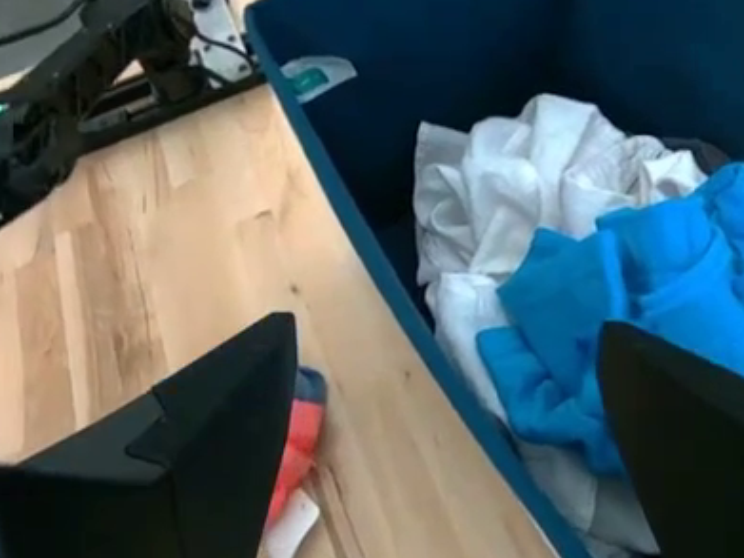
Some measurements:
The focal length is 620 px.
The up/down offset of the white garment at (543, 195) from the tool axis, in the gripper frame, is 61 millimeters down.
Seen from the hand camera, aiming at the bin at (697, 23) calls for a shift up.
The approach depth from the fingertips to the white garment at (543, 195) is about 297 millimeters.
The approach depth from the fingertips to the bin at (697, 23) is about 334 millimeters.
